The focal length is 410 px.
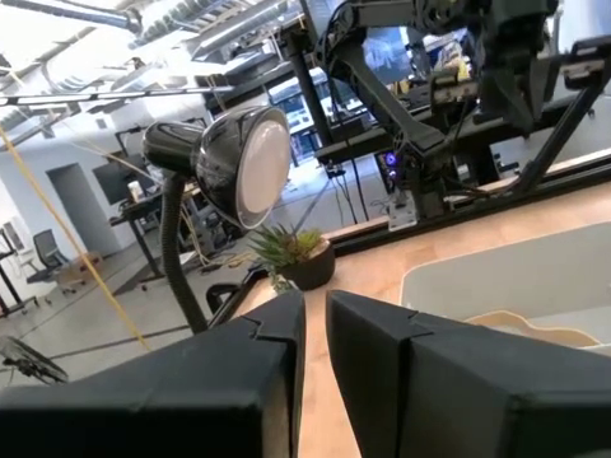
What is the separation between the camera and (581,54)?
18.26 inches

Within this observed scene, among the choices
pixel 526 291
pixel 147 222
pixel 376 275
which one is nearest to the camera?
pixel 526 291

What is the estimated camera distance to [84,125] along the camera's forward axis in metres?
4.67

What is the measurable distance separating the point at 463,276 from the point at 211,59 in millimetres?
5036

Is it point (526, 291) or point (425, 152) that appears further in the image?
point (425, 152)

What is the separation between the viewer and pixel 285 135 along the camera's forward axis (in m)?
0.43

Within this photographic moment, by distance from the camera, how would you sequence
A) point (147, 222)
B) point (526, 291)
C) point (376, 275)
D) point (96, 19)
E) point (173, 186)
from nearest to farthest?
point (526, 291)
point (173, 186)
point (376, 275)
point (96, 19)
point (147, 222)

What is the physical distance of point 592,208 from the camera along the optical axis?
0.60 metres

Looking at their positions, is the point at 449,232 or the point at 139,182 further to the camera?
the point at 139,182

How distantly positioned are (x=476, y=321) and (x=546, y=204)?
0.34 metres

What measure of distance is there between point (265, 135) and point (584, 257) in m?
0.31

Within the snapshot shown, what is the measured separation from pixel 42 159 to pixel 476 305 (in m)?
5.30

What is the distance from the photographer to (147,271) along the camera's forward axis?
459.5 cm

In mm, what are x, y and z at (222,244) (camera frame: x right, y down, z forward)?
(-1025, 195, 4978)

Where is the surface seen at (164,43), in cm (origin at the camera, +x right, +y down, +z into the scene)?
(-166.9, -219.4, 475.8)

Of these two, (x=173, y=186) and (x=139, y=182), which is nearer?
(x=173, y=186)

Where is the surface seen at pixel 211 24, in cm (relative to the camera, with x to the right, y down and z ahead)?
(-109.0, -237.0, 470.8)

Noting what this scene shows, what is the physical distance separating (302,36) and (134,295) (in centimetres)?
386.1

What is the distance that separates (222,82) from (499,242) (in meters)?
4.79

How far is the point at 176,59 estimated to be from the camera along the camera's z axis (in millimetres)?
4783

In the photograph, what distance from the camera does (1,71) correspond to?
3855 millimetres

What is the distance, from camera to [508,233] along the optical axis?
619mm

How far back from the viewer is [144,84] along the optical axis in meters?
4.83
